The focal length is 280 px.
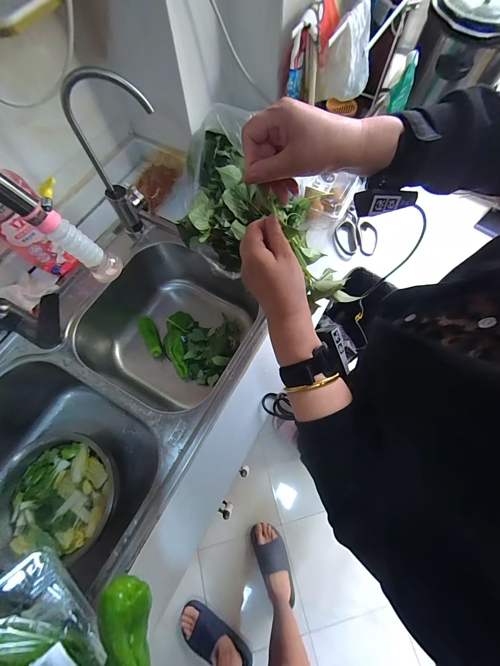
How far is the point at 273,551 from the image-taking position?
110.3cm

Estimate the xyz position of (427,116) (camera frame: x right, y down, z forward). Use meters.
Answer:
(0.177, -0.215, 0.279)

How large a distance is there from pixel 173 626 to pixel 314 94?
5.850 ft

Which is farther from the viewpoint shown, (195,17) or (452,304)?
(195,17)

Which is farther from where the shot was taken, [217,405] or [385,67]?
[385,67]

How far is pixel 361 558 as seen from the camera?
262 millimetres

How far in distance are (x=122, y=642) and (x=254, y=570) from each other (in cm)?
114.1

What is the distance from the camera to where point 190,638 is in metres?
1.006

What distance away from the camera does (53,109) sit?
481mm

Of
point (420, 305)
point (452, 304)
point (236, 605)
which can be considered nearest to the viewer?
point (452, 304)

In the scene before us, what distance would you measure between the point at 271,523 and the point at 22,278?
1233 millimetres

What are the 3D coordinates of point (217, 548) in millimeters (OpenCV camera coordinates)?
(-131, 869, 1126)

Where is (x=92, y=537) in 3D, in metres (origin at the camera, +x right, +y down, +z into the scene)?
(-0.299, 0.387, 0.530)

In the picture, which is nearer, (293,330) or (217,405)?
(293,330)

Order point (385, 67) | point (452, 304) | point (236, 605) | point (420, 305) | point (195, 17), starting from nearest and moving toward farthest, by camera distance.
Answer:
1. point (452, 304)
2. point (420, 305)
3. point (195, 17)
4. point (385, 67)
5. point (236, 605)

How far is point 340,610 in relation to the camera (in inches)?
43.31

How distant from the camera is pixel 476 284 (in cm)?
24.0

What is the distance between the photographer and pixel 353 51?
1.731 feet

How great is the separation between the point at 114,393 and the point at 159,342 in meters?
0.207

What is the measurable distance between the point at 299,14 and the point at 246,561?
161.7 cm

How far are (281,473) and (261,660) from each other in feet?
2.022

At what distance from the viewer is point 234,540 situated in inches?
45.11

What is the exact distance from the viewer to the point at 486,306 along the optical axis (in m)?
0.228
